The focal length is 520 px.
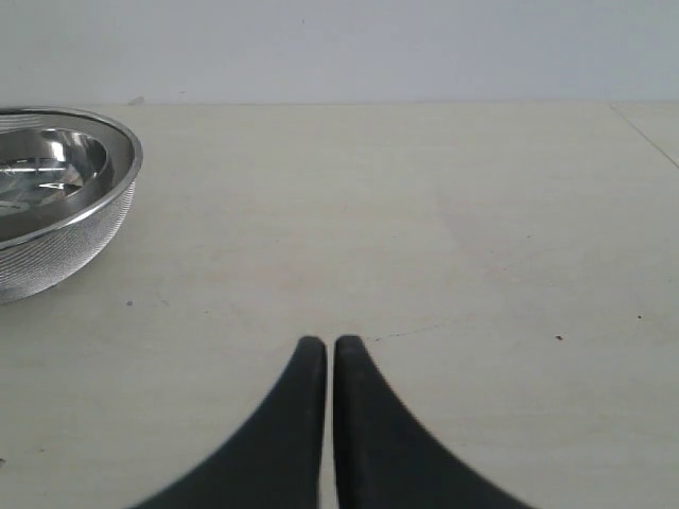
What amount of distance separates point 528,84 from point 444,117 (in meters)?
0.116

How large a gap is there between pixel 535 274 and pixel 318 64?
0.373m

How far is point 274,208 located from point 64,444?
9.48 inches

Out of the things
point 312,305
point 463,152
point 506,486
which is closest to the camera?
point 506,486

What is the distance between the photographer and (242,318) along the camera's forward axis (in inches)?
13.47

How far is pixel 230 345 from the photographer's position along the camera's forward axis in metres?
0.324

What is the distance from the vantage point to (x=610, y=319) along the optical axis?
34.2cm

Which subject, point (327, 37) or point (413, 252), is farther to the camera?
point (327, 37)

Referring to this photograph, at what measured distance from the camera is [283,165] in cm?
52.0

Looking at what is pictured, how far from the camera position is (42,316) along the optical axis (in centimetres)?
34.5

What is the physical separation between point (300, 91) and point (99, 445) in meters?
0.476

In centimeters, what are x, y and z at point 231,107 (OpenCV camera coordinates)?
(-13.1, -15.3, 64.6)

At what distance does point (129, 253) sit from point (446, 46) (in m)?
0.423

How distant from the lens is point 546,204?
0.460m

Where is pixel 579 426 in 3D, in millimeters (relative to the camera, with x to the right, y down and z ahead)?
(127, 102, 277)

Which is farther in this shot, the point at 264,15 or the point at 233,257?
the point at 264,15

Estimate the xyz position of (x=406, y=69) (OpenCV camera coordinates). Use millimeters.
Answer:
(82, -194, 627)

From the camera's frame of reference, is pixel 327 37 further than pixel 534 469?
Yes

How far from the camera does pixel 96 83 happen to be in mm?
642

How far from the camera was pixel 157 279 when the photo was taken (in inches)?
14.78

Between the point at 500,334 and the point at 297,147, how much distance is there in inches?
12.00

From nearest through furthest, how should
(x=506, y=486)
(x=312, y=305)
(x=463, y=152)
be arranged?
(x=506, y=486), (x=312, y=305), (x=463, y=152)

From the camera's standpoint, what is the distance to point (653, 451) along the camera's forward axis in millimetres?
266
